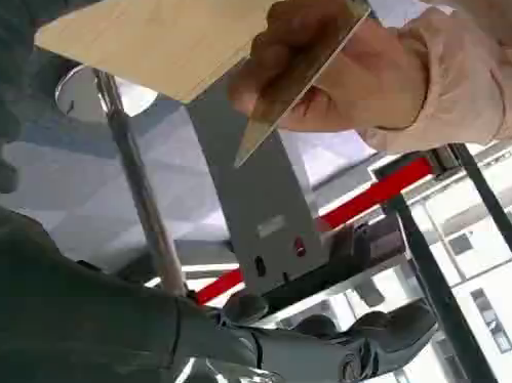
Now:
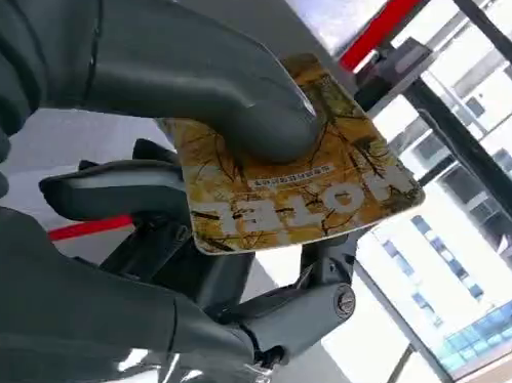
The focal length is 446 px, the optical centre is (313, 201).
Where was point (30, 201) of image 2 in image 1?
out of view
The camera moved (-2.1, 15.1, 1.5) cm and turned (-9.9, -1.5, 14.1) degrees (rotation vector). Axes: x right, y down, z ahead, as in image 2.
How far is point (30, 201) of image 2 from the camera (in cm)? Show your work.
In image 1: out of view, so can't triangulate
Estimated depth ≈ 215.7 cm
